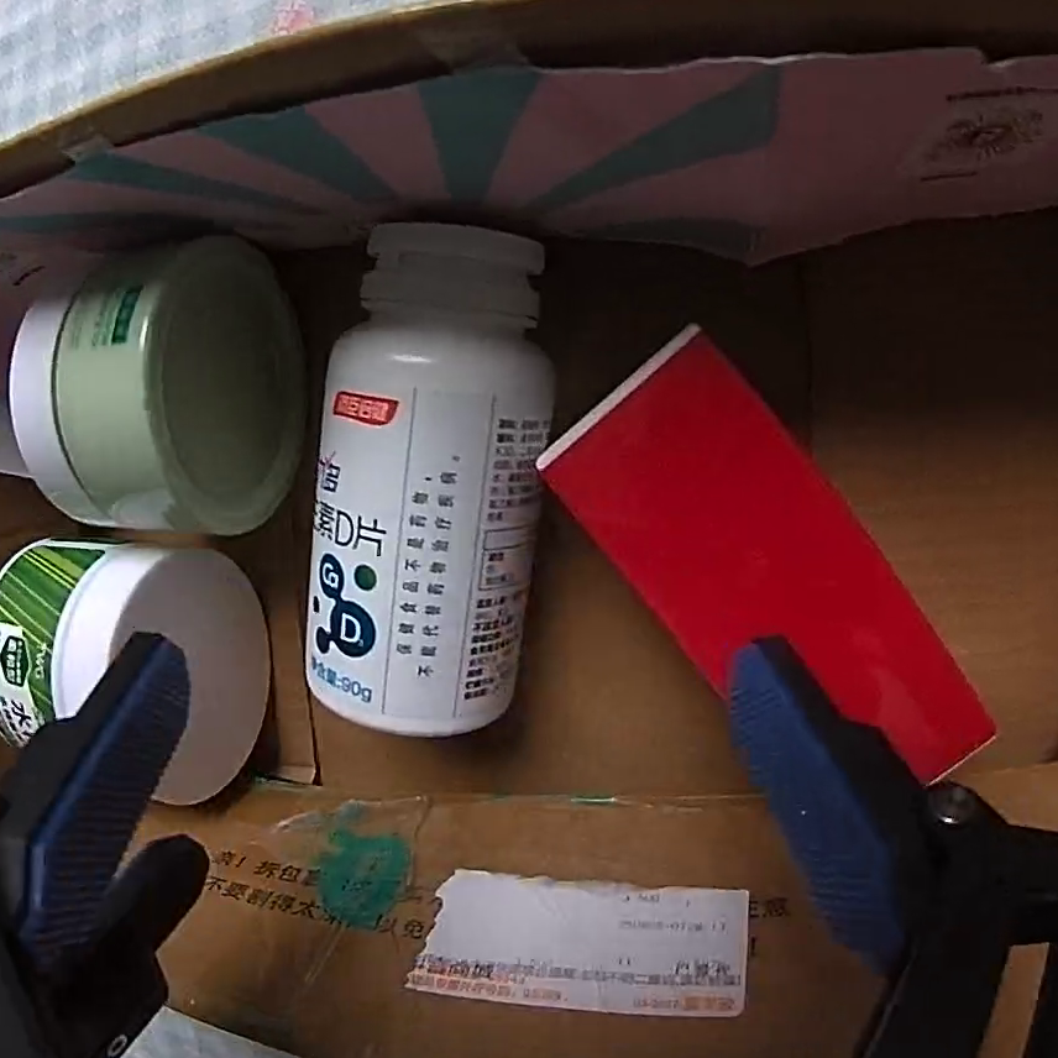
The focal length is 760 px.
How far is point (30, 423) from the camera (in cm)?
15.1
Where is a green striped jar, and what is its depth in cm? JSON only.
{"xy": [213, 649], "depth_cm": 18.6}
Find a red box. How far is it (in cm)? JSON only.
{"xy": [747, 525], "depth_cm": 12.8}
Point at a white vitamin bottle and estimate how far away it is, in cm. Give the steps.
Pixel: (438, 513)
Edges: (398, 736), (459, 225)
Size in pixels = √((459 - 398)² + (736 - 225)²) = 515 px
True size ≈ 10.6 cm
Depth = focal length · true size / size in pixels = 760 · 10.6 / 515 = 15.6 cm
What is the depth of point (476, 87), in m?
0.093
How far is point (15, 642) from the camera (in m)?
0.166
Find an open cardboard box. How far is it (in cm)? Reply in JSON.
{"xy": [574, 984], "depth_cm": 11.5}
